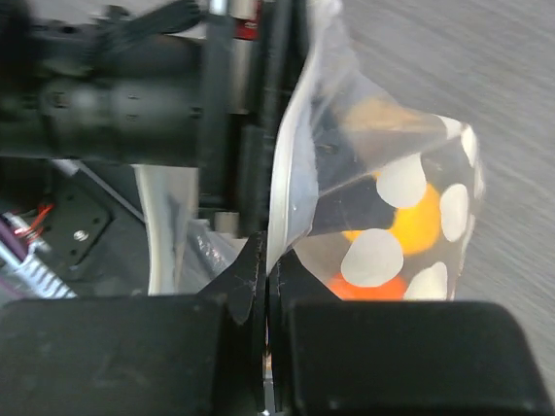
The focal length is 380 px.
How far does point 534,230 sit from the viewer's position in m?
0.31

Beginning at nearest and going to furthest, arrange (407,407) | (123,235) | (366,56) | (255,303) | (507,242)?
(407,407) < (255,303) < (507,242) < (366,56) < (123,235)

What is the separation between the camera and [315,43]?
0.459 ft

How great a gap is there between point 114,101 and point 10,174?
274mm

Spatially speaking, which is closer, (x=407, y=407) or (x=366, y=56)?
(x=407, y=407)

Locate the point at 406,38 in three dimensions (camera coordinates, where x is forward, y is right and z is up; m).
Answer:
(0.346, 0.120, 0.157)

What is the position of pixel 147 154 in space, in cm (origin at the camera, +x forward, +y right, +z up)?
(15.5, -5.3, 2.2)

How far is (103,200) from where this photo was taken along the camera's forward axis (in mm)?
393

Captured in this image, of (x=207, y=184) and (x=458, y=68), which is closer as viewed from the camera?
(x=207, y=184)

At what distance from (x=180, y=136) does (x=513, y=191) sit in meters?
0.29

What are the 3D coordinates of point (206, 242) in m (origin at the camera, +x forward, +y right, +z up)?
(0.373, -0.069, -0.034)

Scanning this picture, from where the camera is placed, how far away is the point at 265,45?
0.469 ft

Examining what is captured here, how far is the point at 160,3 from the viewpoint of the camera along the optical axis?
1.316 ft

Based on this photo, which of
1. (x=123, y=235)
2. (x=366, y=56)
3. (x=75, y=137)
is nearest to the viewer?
(x=75, y=137)

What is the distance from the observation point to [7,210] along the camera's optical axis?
1.191ft

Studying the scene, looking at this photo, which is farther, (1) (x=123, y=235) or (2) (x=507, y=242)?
(1) (x=123, y=235)

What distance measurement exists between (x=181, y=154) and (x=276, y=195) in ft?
0.20

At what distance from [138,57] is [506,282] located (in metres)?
0.32

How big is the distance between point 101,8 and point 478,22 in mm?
391

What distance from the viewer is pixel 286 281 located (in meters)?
0.10

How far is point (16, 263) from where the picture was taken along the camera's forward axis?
40.9 centimetres

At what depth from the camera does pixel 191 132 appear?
0.15 meters

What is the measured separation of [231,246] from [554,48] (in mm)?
335
